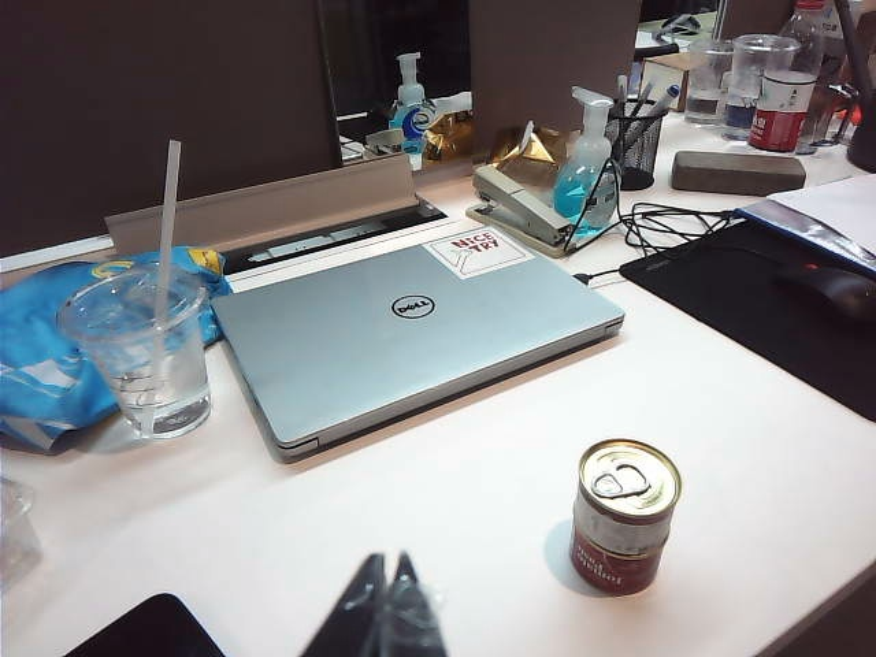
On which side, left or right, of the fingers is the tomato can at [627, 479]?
right
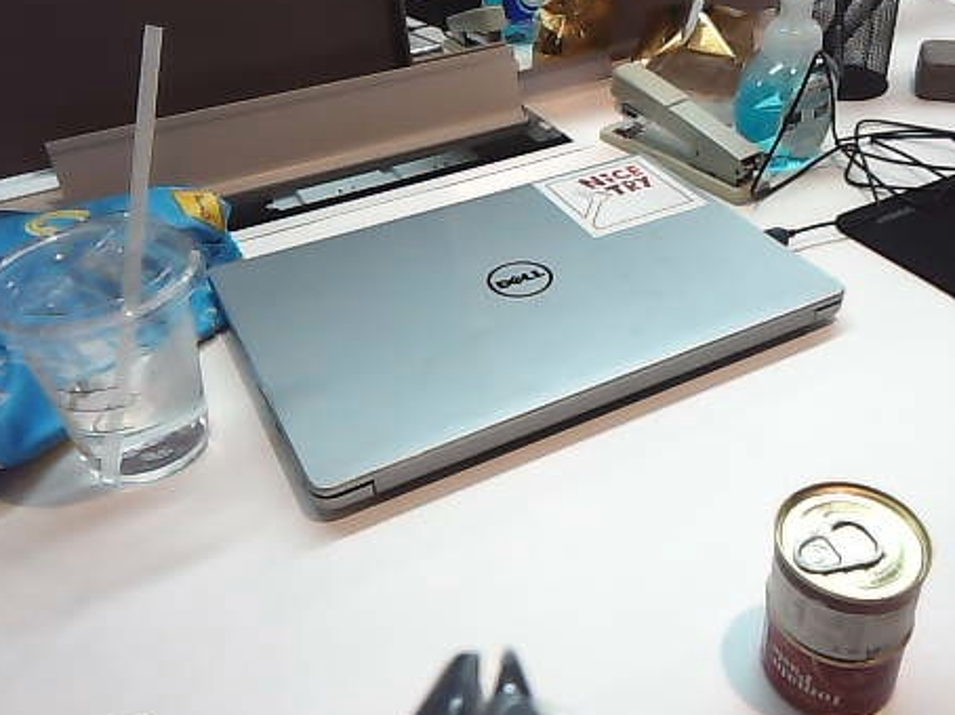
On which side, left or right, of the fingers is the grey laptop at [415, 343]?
left
